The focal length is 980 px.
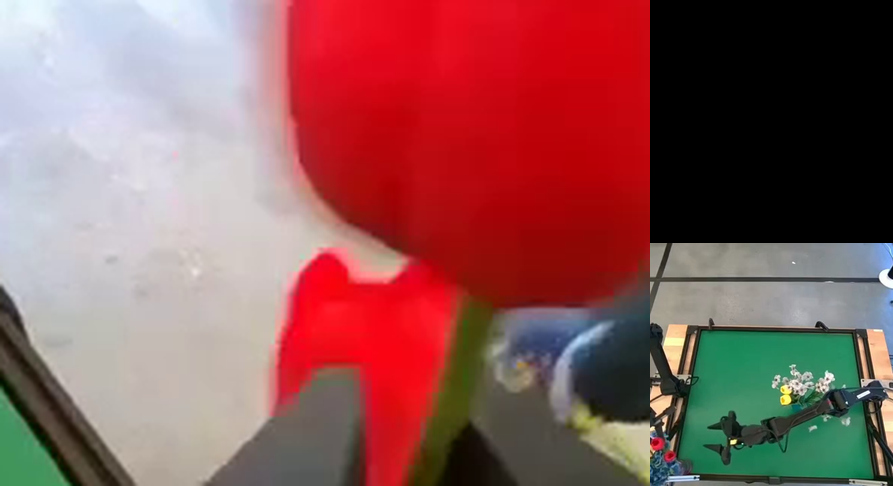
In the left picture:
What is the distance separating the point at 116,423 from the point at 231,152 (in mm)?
640

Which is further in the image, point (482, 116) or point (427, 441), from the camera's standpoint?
point (427, 441)

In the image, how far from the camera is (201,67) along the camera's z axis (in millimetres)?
1991

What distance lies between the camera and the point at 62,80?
1846 millimetres

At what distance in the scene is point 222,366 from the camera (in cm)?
150.6

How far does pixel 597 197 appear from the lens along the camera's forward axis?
0.07 meters

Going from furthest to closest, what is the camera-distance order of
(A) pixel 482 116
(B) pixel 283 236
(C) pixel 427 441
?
(B) pixel 283 236, (C) pixel 427 441, (A) pixel 482 116

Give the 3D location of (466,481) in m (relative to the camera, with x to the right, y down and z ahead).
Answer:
(0.012, 0.020, 0.083)

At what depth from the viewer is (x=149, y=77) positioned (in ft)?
6.33

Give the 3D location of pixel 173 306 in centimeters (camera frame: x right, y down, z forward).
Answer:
(-24.3, 10.2, 155.7)

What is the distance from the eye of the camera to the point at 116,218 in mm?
1648

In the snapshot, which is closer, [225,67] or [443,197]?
[443,197]

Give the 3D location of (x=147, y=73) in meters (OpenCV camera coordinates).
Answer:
(-0.356, -0.335, 1.933)

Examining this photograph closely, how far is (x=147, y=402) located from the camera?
4.671ft

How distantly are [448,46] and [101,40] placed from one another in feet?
6.53

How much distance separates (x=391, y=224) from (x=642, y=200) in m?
0.02

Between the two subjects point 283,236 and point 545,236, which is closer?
point 545,236

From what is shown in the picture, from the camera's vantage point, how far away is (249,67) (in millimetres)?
2037

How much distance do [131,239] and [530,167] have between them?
159.2 centimetres

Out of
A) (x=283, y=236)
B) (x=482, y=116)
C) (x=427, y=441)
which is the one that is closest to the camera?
(x=482, y=116)

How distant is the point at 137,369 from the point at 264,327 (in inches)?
8.96

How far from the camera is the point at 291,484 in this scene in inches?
3.02
